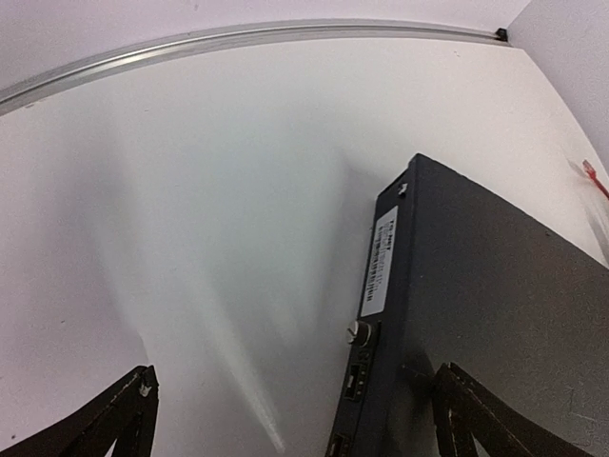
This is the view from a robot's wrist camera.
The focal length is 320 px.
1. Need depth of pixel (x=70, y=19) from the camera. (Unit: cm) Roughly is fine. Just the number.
14
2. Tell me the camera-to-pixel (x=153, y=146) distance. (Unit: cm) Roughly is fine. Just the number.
15
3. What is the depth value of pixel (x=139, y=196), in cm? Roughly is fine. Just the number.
14
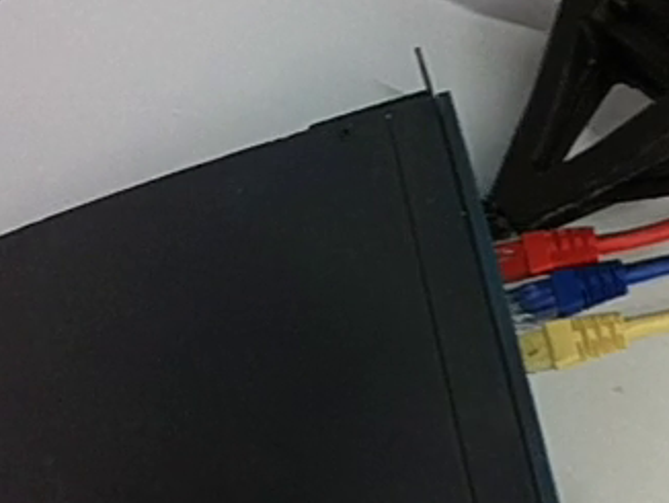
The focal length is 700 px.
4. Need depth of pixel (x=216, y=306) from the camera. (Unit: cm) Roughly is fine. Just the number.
21
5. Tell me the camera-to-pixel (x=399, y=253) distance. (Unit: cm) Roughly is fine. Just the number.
20
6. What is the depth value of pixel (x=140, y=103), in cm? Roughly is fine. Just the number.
31
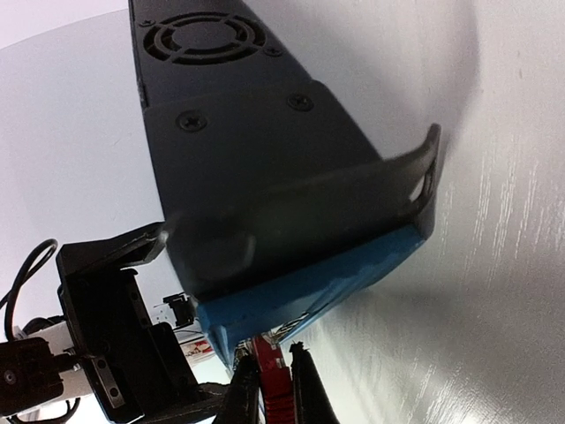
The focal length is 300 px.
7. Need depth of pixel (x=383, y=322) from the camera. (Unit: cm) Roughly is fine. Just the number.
8
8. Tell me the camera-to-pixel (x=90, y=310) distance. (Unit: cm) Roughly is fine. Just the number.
16
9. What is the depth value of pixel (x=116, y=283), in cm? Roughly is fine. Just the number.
19
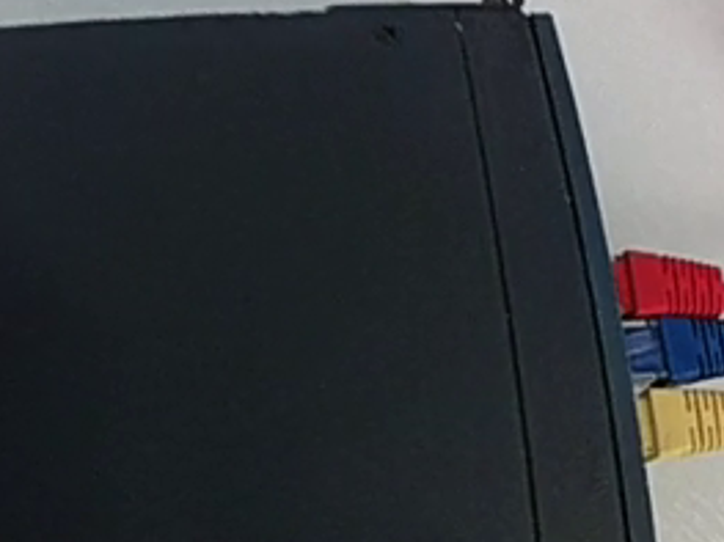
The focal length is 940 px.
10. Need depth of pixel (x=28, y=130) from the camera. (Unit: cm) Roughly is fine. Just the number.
16
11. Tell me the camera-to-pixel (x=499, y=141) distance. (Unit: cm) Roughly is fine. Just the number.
17
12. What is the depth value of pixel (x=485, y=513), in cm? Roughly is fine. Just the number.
15
